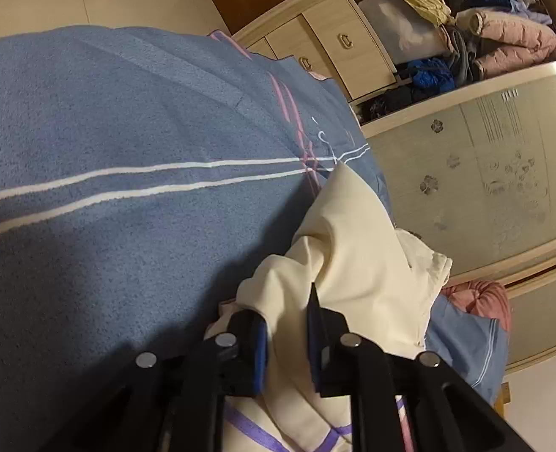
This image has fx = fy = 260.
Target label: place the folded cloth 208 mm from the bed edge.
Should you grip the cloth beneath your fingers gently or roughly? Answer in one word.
Gently

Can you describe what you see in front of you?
My dark gripper is over a crumpled cream cloth with purple stripes on a blue striped cover, with wooden furniture and piled clothes behind it.

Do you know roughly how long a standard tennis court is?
About 24 metres

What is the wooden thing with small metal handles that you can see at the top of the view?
A set of drawers

Work out how far the blue bed cover at (94, 124) is from the camera's viewpoint. Roughly is fine. Tell me briefly.
Approximately 4 inches.

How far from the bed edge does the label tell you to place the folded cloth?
The label says to place it 208 mm from the bed edge.

